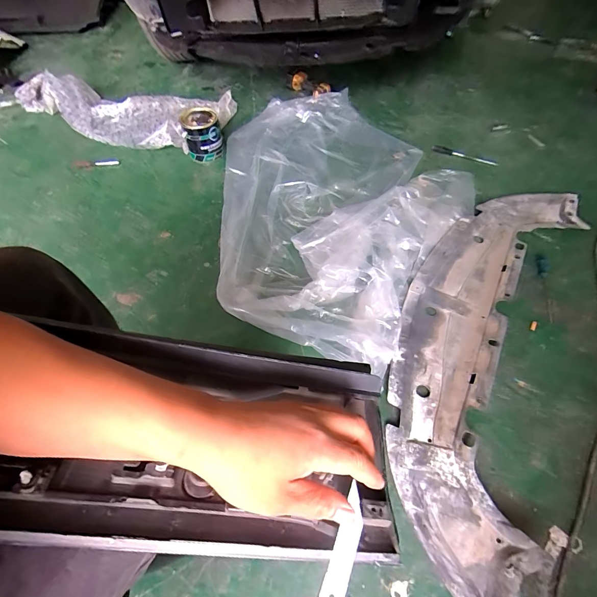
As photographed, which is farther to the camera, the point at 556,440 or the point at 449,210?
the point at 449,210

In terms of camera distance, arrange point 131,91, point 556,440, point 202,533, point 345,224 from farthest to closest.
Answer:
point 131,91 > point 345,224 > point 556,440 > point 202,533

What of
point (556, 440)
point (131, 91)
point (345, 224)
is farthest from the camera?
point (131, 91)

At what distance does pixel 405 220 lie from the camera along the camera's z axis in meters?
1.19

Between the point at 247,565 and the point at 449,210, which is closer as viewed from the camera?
the point at 247,565

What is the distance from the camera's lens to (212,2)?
129.1cm

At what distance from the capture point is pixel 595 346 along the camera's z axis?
0.99 metres

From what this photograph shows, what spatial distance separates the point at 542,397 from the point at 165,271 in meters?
1.20

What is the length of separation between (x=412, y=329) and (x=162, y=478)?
865mm

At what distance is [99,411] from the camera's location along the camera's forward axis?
0.24 meters

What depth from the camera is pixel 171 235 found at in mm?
1237

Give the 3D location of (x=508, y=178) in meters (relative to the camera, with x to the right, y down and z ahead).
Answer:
(0.923, -0.526, 1.458)

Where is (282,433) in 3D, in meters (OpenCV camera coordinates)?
(-0.012, 0.101, 0.247)

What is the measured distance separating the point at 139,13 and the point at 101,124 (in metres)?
0.53

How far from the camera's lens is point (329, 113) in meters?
1.63

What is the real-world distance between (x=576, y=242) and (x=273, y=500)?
4.673 feet

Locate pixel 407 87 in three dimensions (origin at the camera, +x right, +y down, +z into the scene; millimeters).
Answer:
(659, -1276, 2007)

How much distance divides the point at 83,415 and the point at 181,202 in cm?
124.1

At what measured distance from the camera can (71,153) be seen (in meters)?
1.51

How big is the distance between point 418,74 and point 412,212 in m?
1.38

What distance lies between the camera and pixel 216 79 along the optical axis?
5.966 ft

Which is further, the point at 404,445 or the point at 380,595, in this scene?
the point at 404,445

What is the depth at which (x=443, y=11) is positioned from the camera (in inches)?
53.92
